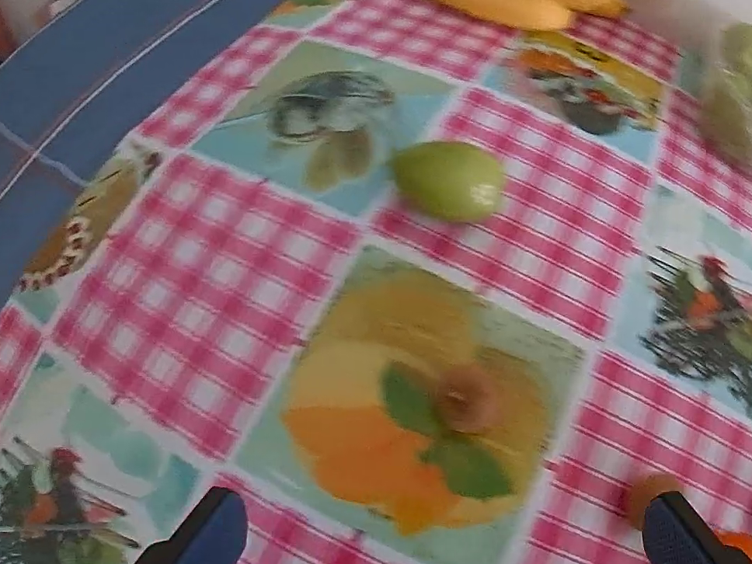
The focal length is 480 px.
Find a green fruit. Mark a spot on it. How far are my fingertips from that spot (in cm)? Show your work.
Where the fingertips would meet: pixel (440, 474), depth ≈ 13.1 cm
Green fruit: pixel (452, 181), depth ≈ 19.8 cm
Forward = object depth − fingertip depth = 19.8 − 13.1 = 6.7 cm
Right of the fingertips ≈ 0.5 cm
Down from the fingertips ≈ -10.8 cm
Distance = √(forward² + right² + down²) = √(6.7² + 0.5² + (-10.8)²) = 12.7 cm
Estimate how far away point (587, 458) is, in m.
0.194
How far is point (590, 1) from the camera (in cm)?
27.9
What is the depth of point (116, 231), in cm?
20.2
